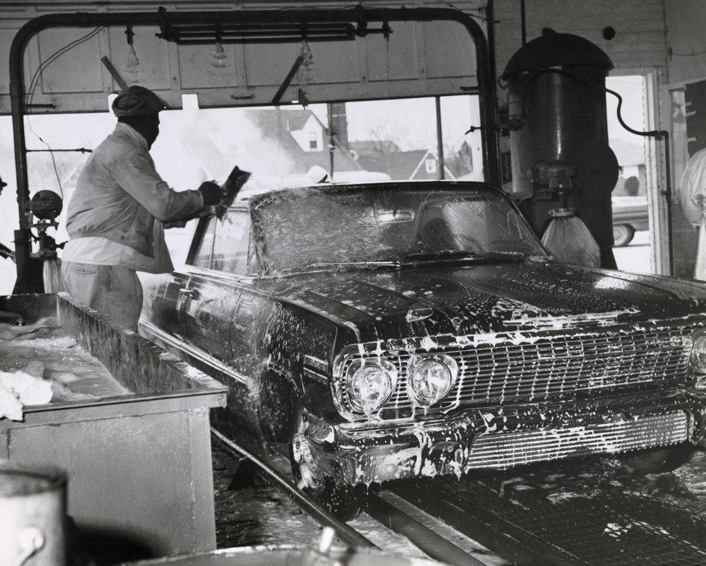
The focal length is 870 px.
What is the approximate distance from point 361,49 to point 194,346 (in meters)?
6.91

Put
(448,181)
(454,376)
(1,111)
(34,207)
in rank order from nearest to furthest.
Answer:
(454,376)
(448,181)
(34,207)
(1,111)

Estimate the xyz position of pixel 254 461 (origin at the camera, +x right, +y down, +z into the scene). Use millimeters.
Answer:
(-426, 770, 3752)

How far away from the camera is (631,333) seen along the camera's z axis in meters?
3.45

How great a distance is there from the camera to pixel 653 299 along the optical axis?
11.8 feet

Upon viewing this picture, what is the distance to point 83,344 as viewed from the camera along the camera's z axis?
407 cm

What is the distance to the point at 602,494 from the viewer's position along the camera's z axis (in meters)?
3.82

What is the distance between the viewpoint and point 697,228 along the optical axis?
35.2ft

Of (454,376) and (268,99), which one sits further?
(268,99)

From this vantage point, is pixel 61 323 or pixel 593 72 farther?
pixel 593 72

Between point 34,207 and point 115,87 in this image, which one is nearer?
point 34,207

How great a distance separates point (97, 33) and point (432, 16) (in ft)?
12.7

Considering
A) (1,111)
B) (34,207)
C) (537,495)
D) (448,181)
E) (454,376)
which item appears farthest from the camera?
(1,111)

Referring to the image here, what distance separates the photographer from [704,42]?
428 inches

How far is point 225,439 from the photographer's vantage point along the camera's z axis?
414 centimetres

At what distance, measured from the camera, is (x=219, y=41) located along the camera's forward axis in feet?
31.4

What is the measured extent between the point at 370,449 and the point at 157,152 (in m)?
8.45

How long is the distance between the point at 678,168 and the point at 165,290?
8.11 meters

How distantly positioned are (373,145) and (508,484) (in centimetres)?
776

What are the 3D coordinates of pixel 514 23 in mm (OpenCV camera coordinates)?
(2036, -3267, 10961)

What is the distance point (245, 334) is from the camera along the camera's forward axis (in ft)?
13.1

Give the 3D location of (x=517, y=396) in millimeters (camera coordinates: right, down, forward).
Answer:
(635, 439, 3359)

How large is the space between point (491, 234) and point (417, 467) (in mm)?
1773
